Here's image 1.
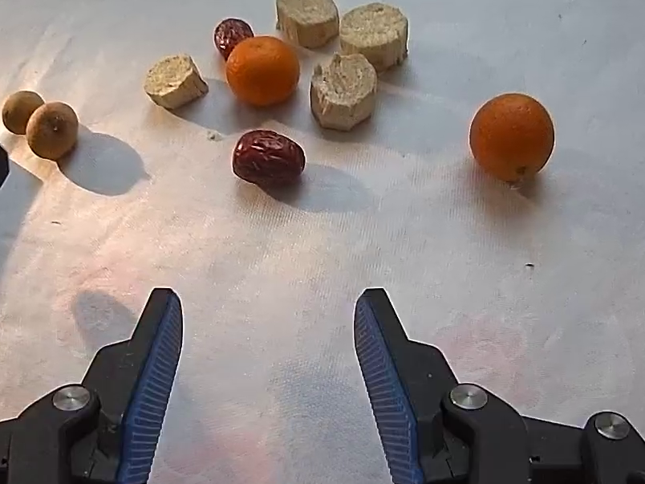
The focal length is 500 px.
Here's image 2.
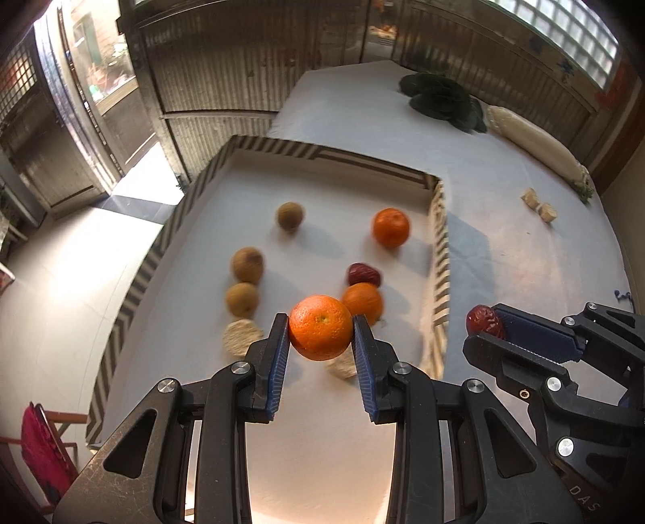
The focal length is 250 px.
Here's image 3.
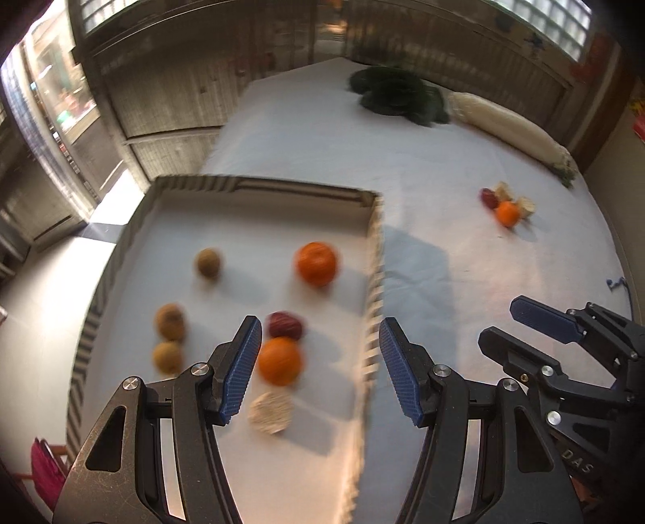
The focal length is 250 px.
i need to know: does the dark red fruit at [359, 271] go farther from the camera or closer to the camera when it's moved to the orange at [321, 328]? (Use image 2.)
Closer
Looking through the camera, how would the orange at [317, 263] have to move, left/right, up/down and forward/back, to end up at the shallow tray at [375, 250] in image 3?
4.5 centimetres right, 1.0 centimetres up, 1.5 centimetres forward
